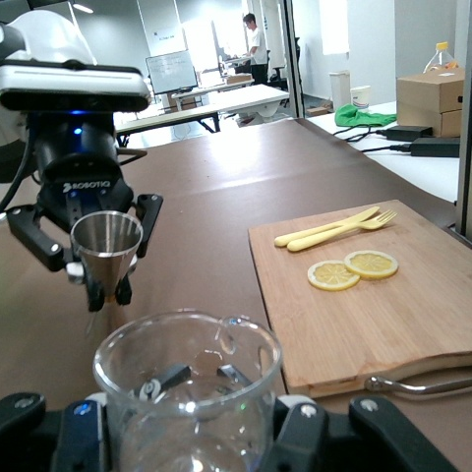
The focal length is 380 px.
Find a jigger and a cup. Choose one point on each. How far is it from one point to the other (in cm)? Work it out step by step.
Jigger: at (106, 238), depth: about 27.6 cm
Cup: at (185, 378), depth: about 14.5 cm
Offset across the image: about 9.0 cm
Depth offset = 27.6 - 14.5 = 13.1 cm
Straight-line distance = sqrt(offset across the image^2 + depth offset^2) = sqrt(9.0^2 + 13.1^2) = 15.9 cm
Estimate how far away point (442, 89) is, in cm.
86.8
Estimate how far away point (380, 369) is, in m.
0.296
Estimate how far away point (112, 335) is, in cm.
13.1
